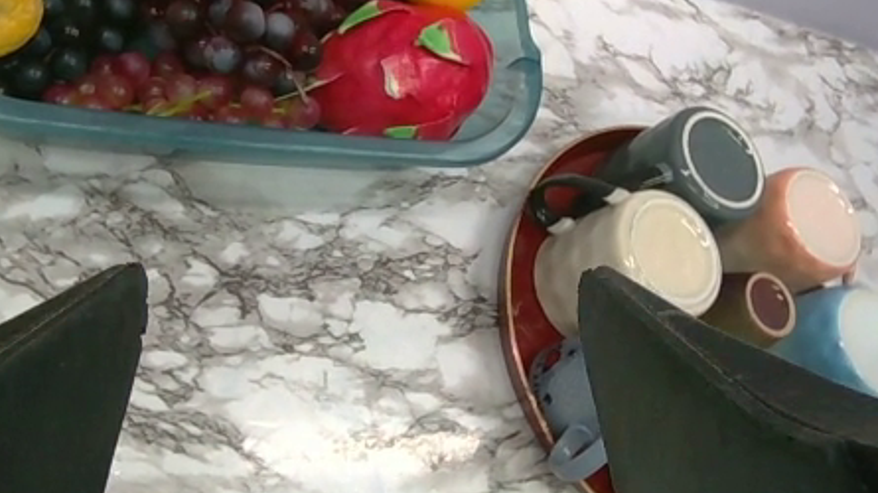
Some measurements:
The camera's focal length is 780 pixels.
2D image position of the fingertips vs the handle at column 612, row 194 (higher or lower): lower
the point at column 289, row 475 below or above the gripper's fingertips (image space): below
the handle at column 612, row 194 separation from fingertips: 36 centimeters
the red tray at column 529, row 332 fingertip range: 38 centimeters
